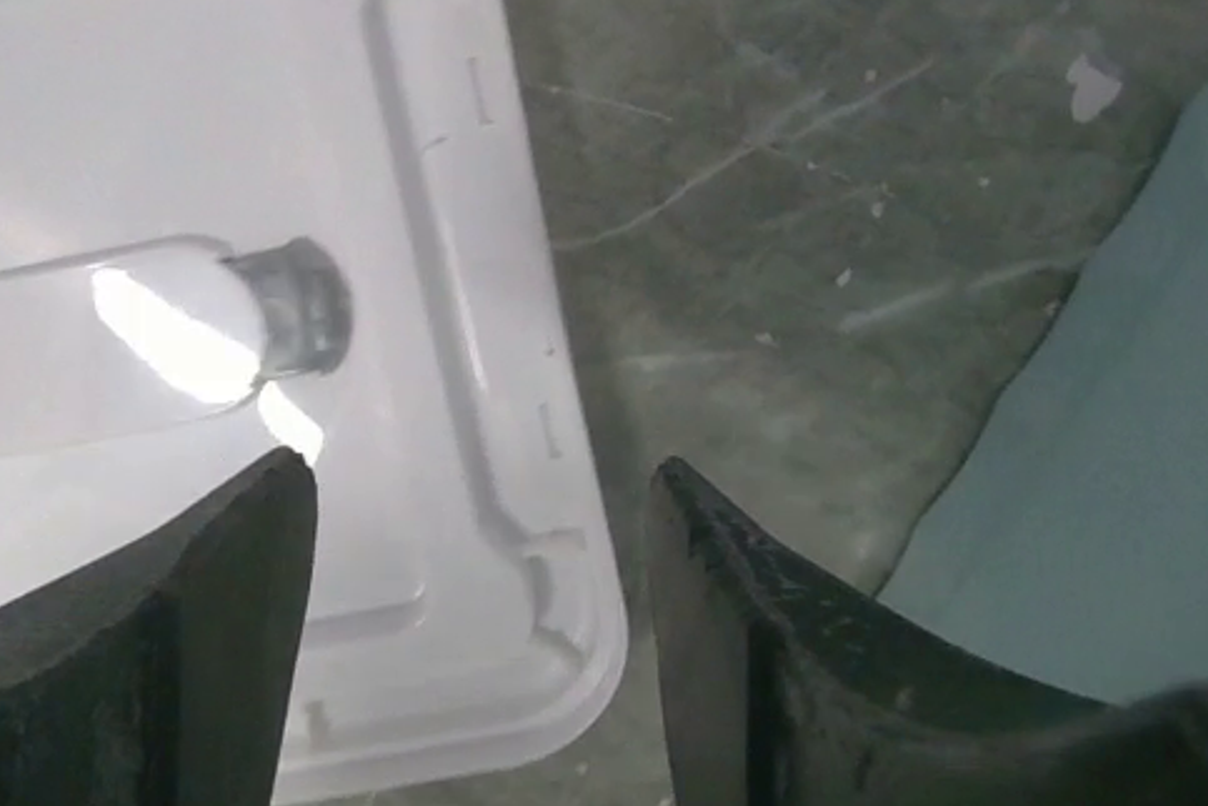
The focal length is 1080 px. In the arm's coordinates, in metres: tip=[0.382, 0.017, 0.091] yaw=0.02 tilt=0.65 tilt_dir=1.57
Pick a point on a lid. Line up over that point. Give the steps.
Lid: at (6, 201)
Going straight down, the gripper lands at: (491, 338)
Error right in the image ≈ -0.101 m
Error up in the image ≈ 0.028 m
Image right, in the arm's axes = (cos(yaw), sin(yaw)) = (cos(0.02), sin(0.02)) = (1.000, 0.020)
Image up, in the arm's axes = (-sin(yaw), cos(yaw)) = (-0.020, 1.000)
Move = error right · image right + error up · image up = -0.101 · (1.000, 0.020) + 0.028 · (-0.020, 1.000) = (-0.102, 0.026) m
New position = tip + move = (0.382, 0.017) + (-0.102, 0.026) = (0.280, 0.043) m
Distance to move = √((-0.102)² + 0.026²) = 0.105 m
Already lined up (within 0.02 m)? 0.105 ≥ 0.02, so no
